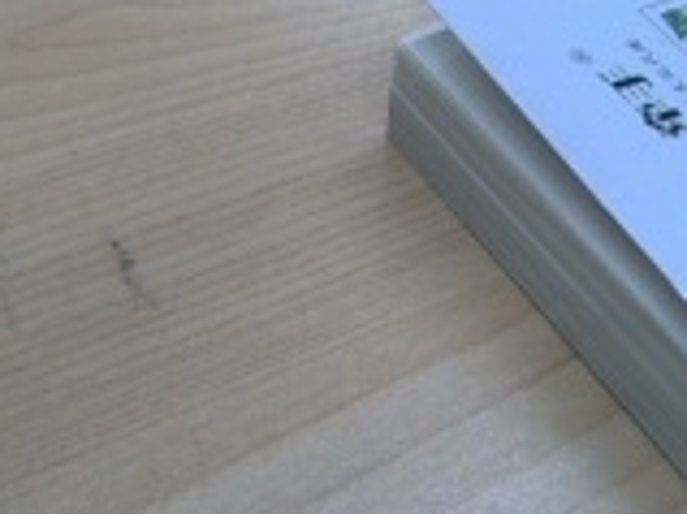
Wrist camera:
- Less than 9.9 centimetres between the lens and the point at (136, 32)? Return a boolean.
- False
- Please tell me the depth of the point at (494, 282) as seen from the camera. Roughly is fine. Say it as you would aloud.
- Sixteen centimetres
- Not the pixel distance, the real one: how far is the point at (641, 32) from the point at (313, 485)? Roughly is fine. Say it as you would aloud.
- Nine centimetres
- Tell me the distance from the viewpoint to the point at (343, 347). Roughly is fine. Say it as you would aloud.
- Fifteen centimetres
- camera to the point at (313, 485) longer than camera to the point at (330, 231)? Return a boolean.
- False
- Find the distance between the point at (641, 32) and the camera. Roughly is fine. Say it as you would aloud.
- Sixteen centimetres
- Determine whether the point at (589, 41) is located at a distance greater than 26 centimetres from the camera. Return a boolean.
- False
